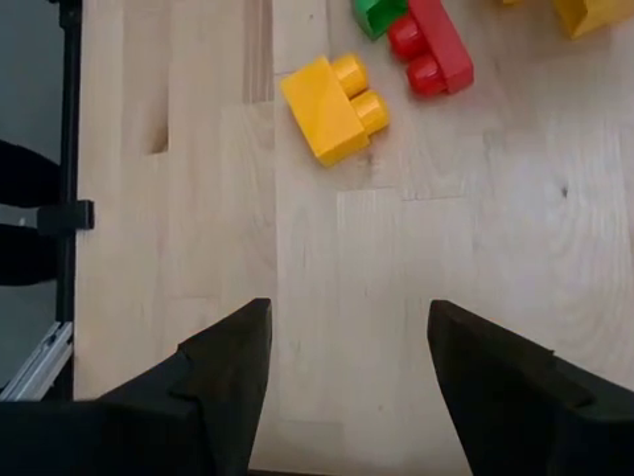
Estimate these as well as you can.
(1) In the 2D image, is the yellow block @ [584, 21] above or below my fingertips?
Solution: Above.
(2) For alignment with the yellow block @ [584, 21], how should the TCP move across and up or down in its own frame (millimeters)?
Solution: 159 mm right, 92 mm up.
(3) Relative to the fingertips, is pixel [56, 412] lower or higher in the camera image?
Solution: Lower.
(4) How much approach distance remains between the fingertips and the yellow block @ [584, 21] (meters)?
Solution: 0.203 m.
